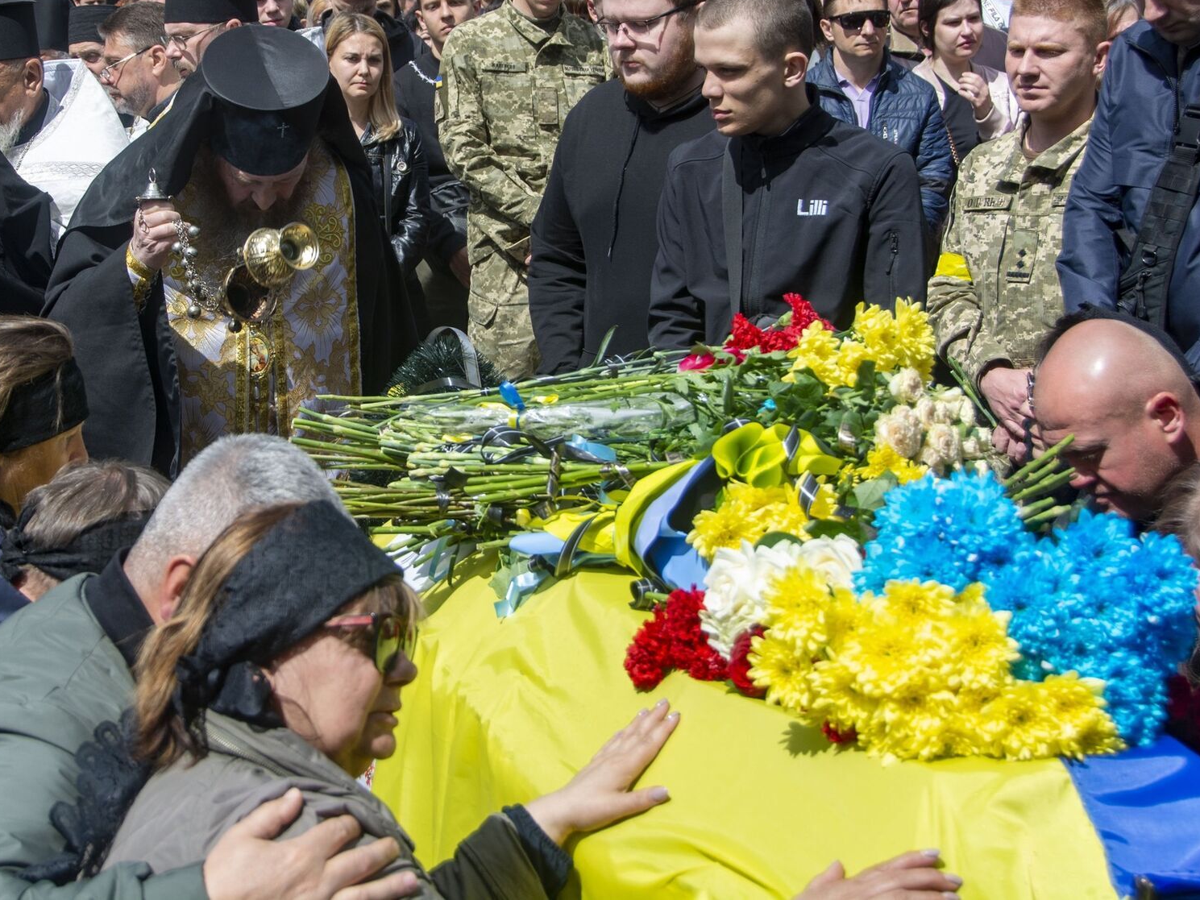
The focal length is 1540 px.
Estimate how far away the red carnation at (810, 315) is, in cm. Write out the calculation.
Edges: (792, 292), (831, 331)
Actual size ≈ 11.5 cm
Apparent size = √((831 - 792)² + (331 - 292)²) = 55 px
Distance from the camera = focal length · actual size / apparent size = 1540 · 11.5 / 55 = 322.0 cm
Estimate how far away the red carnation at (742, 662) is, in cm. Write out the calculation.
Edges: (756, 625), (756, 697)
Actual size ≈ 11.3 cm
Apparent size = 697 - 625 = 72 px
Distance from the camera = focal length · actual size / apparent size = 1540 · 11.3 / 72 = 241.7 cm
